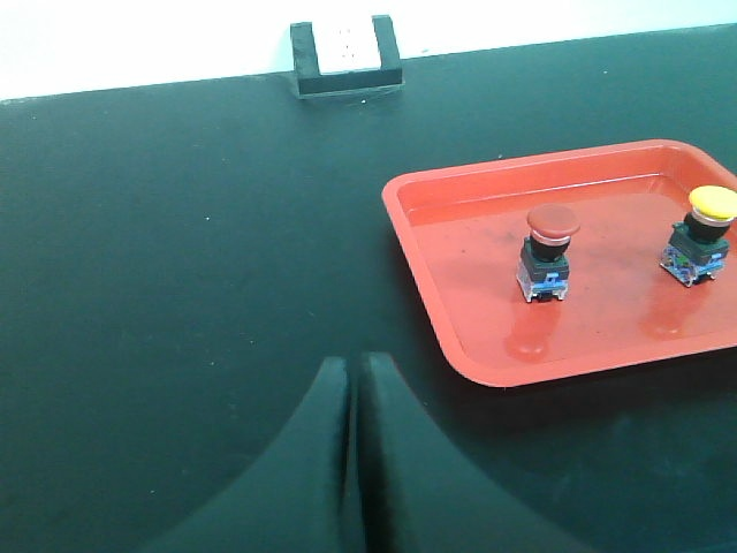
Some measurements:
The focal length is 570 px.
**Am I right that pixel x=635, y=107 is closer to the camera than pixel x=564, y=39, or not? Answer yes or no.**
yes

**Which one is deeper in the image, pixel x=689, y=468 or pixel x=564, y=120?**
pixel x=564, y=120

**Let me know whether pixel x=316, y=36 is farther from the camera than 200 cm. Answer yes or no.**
no

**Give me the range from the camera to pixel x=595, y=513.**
33.4 cm

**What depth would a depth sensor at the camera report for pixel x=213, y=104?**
77.0 cm

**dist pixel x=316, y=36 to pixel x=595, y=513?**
66.3 cm

